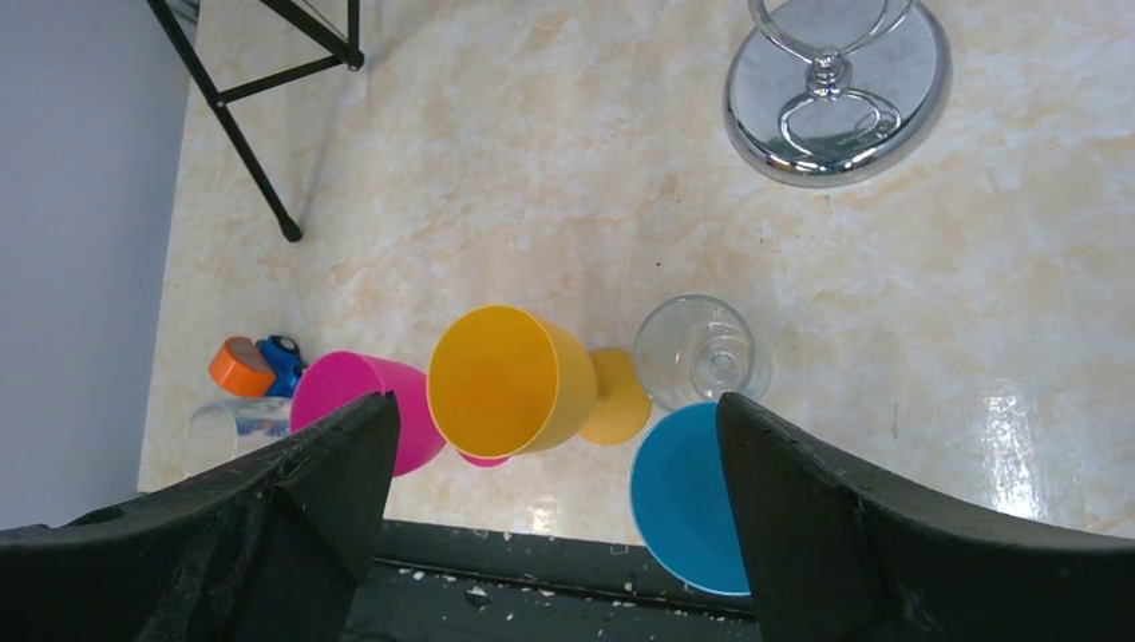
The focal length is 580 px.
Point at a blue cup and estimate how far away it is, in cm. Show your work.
Pixel: (679, 495)
Edge pixels: (667, 416), (697, 587)
Size in the image = √((697 - 667)² + (587 - 416)²) = 174 px
Physical size ≈ 7.4 cm
Depth = focal length · physical size / size in the image = 580 · 7.4 / 174 = 24.7 cm
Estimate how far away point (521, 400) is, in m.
0.35
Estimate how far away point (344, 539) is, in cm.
11.2
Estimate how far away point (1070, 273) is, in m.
0.34
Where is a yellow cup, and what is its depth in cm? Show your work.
Pixel: (510, 380)
Edge pixels: (497, 306), (523, 452)
Size in the image = √((523 - 497)² + (452 - 306)²) = 148 px
Physical size ≈ 8.0 cm
Depth = focal length · physical size / size in the image = 580 · 8.0 / 148 = 31.4 cm
